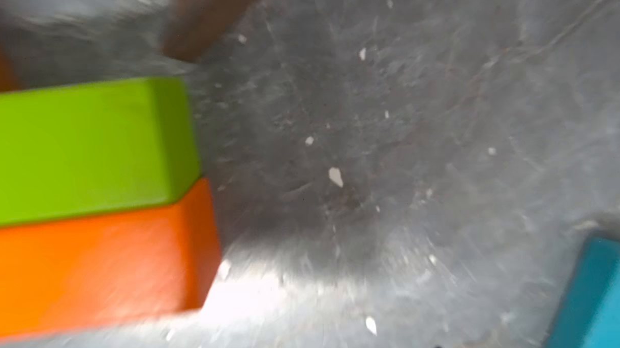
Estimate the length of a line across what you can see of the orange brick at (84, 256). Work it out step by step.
Physical size ~ 3.0 cm
Opposite edges: (76, 218), (101, 326)
Size in the image = sqrt((101 - 76)**2 + (326 - 218)**2) = 111 px
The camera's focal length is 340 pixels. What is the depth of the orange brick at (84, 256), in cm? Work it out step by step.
Distance = focal length * physical size / size in the image = 340 * 3.0 / 111 = 9.2 cm
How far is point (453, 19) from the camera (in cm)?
11.3
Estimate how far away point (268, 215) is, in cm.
12.3
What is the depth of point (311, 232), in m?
0.125
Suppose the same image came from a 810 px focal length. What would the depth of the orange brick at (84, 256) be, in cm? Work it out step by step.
Distance = focal length * physical size / size in the image = 810 * 3.0 / 111 = 21.9 cm
